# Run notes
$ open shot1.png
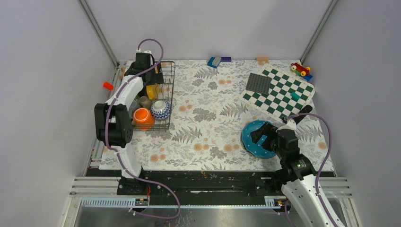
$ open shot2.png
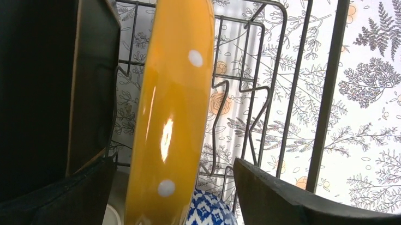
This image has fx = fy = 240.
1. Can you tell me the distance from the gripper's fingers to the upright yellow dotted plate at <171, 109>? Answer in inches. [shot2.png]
3.0 inches
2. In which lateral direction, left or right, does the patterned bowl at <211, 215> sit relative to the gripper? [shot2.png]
right
